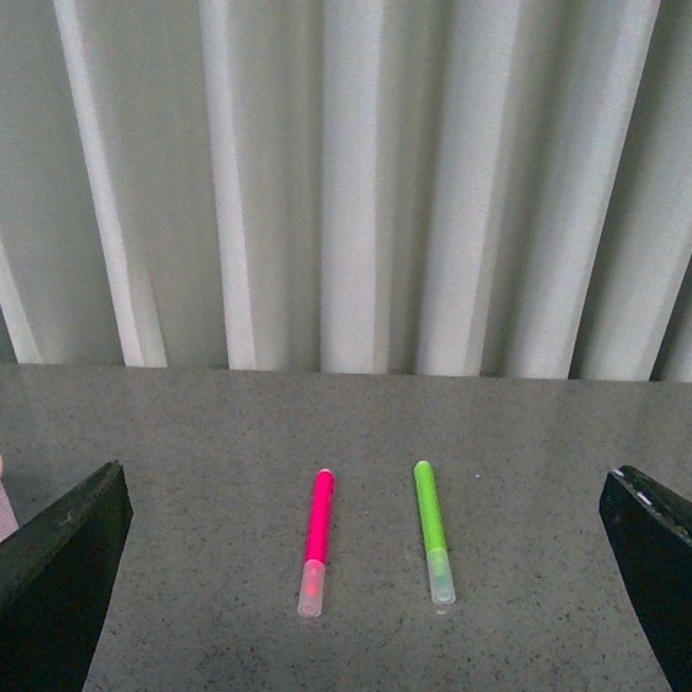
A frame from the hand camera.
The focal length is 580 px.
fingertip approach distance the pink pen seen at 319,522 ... 23.6 centimeters
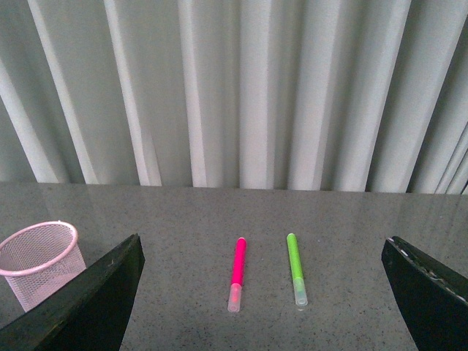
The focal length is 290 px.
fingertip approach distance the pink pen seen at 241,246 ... 27.5 centimeters
